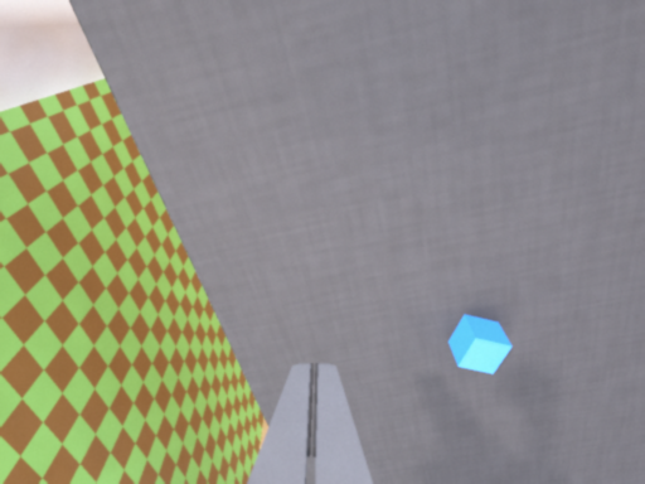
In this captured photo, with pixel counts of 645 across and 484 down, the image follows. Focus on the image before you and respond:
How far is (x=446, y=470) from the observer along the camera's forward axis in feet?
1.343

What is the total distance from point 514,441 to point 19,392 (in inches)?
21.93

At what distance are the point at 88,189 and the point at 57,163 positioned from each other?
0.072 meters

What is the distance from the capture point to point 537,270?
29.2 centimetres

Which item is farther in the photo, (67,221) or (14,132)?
(67,221)

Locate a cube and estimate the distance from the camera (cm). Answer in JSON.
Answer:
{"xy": [479, 344], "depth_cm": 28.8}

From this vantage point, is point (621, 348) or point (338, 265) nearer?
point (338, 265)

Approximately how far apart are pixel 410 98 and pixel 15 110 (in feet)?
1.981

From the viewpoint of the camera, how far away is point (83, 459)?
568 millimetres

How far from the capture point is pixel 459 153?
0.249m

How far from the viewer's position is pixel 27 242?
550 mm

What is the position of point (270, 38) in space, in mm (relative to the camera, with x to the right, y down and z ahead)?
(-28, -108, 217)

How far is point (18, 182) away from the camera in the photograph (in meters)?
0.557

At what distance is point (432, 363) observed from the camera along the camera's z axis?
0.336 m

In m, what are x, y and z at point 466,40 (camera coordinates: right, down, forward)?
(0.077, -0.107, 0.218)

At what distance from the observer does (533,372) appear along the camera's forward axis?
1.123 feet

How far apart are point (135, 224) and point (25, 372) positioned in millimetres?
371

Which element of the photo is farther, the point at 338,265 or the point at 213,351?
the point at 213,351
